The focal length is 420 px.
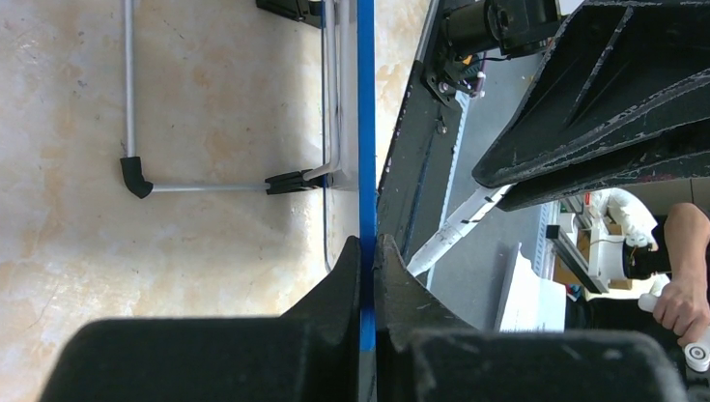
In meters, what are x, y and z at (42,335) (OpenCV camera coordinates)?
(-0.162, 0.070, 0.223)

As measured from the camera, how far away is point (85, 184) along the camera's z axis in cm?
23.8

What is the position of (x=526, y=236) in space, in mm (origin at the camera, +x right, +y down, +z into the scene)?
(312, 64, 746)

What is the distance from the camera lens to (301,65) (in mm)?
360

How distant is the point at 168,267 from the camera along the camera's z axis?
272 millimetres

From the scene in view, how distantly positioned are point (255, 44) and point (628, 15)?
0.260 metres

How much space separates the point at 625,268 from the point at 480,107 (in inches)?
27.68

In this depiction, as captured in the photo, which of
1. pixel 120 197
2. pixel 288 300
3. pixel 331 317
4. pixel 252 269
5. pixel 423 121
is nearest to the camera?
pixel 331 317

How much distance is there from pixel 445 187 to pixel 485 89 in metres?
0.205

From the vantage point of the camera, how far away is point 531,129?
158 millimetres

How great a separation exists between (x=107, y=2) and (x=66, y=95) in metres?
0.062

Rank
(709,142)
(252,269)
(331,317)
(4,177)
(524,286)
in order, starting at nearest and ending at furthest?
1. (331,317)
2. (709,142)
3. (4,177)
4. (252,269)
5. (524,286)

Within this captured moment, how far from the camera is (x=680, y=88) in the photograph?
11.7 cm

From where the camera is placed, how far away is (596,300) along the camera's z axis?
1127 millimetres

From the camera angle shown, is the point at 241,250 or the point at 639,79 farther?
the point at 241,250

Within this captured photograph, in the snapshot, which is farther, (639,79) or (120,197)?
(120,197)

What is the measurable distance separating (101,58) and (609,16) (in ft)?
0.852

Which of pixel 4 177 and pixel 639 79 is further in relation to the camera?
pixel 4 177

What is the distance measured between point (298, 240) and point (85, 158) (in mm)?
167

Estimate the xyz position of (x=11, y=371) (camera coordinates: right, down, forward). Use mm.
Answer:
(-170, 84, 213)

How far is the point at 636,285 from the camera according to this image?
3.344 feet

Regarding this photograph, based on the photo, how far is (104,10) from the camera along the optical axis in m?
0.246

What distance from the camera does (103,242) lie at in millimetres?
245
